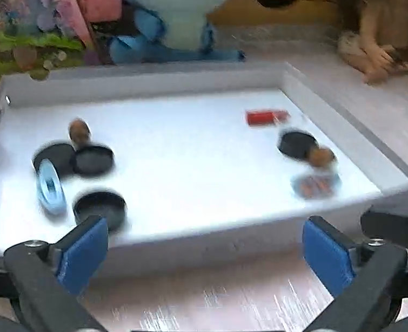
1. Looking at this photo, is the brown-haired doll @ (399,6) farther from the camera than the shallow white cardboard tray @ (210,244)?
yes
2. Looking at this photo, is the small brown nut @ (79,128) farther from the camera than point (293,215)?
yes
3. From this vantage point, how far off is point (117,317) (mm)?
Approximately 199 mm.
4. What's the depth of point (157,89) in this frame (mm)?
The camera is 403 mm from point (157,89).
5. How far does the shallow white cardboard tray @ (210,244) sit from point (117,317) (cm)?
Roughly 6.4 cm in a straight line.
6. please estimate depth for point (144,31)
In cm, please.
Estimated at 42.8 cm.
